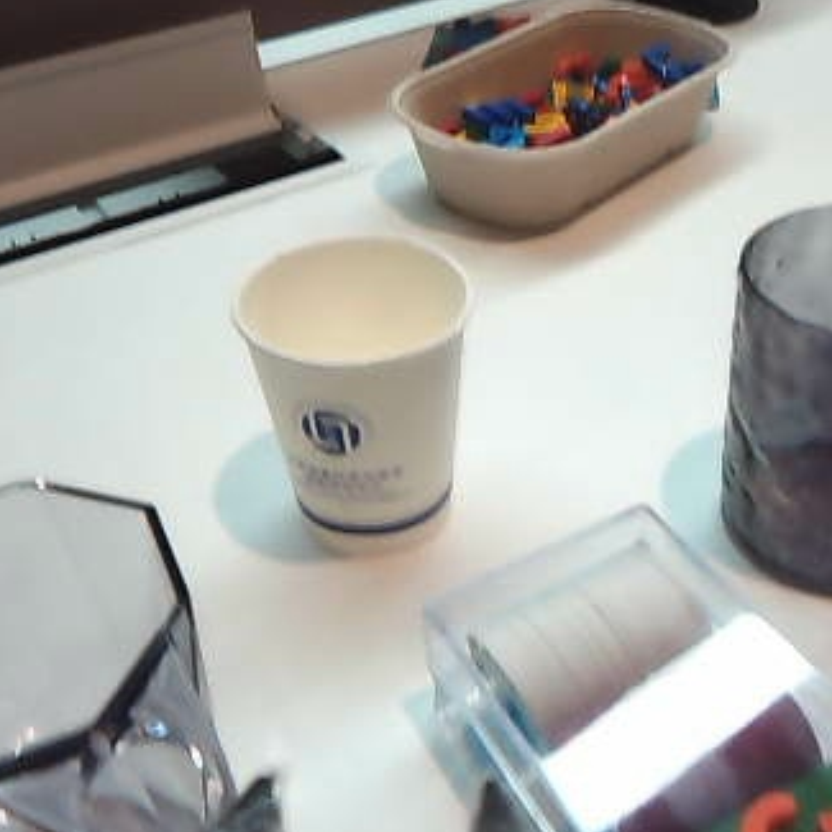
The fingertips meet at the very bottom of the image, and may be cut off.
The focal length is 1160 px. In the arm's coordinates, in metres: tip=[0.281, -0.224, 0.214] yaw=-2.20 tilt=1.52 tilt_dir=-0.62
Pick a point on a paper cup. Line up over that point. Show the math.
Paper cup: pixel (352, 387)
Where the gripper would land: below the image
Offset right in the image ≈ -0.040 m
Offset up in the image ≈ 0.215 m
Image right, in the arm's axes = (cos(yaw), sin(yaw)) = (cos(-2.20), sin(-2.20)) = (-0.589, -0.808)
Image up, in the arm's axes = (-sin(yaw), cos(yaw)) = (0.808, -0.589)
Move = offset right · image right + offset up · image up = -0.040 · (-0.589, -0.808) + 0.215 · (0.808, -0.589) = (0.197, -0.094) m
New position = tip + move = (0.281, -0.224) + (0.197, -0.094) = (0.478, -0.318) m
Length of the move = √(0.197² + (-0.094)²) = 0.218 m
Lined up before the move (within 0.02 m)? 0.218 ≥ 0.02, so no
